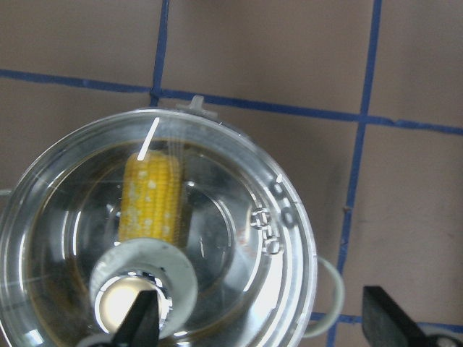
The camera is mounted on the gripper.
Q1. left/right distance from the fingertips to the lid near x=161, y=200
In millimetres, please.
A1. About 74 millimetres left, I think.

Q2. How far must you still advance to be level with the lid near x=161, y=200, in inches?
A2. 5.3 inches ahead.

